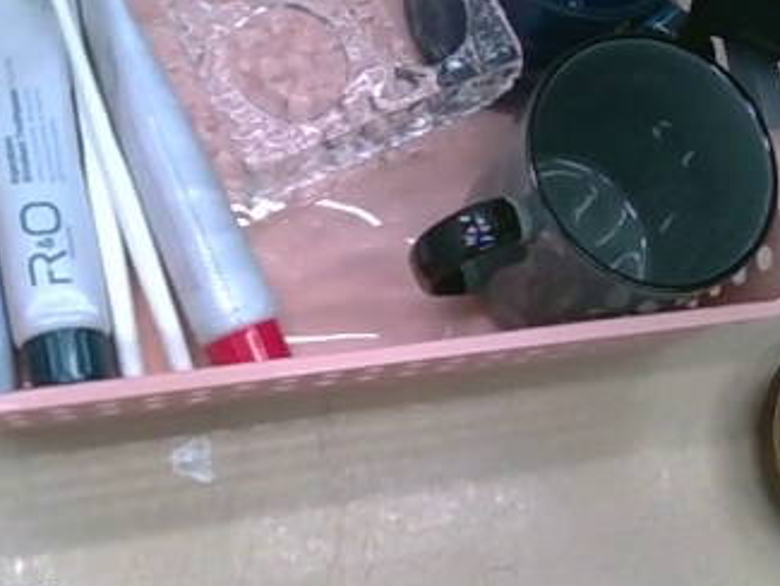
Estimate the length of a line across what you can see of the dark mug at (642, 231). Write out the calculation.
Actual size ≈ 8.0 cm
Edge pixels: (515, 134), (713, 286)
Size in pixels = sqrt((713 - 515)^2 + (286 - 134)^2) = 250 px
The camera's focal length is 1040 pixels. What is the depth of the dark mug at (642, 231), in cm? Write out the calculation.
Distance = focal length * actual size / size in pixels = 1040 * 8.0 / 250 = 33.3 cm
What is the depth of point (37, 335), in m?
0.33
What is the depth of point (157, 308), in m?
0.35
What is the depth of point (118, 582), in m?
0.36
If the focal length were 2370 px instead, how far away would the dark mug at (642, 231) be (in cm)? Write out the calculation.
Distance = focal length * actual size / size in pixels = 2370 * 8.0 / 250 = 75.8 cm
